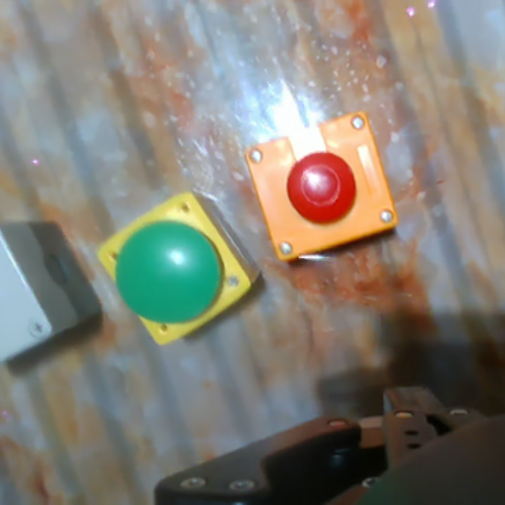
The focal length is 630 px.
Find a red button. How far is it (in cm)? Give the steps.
Pixel: (319, 180)
Endpoints: (321, 153), (321, 222)
Size in the image = 222 - 153 = 69 px
Physical size ≈ 3.9 cm
Depth = focal length * physical size / size in the image = 630 * 3.9 / 69 = 35.6 cm
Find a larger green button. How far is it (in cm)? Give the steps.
Pixel: (170, 265)
Endpoints: (117, 272), (220, 272)
Size in the image = 220 - 117 = 103 px
Physical size ≈ 6.0 cm
Depth = focal length * physical size / size in the image = 630 * 6.0 / 103 = 36.7 cm
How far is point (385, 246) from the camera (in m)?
0.45
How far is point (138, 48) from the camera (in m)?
0.44
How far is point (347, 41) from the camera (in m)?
0.44
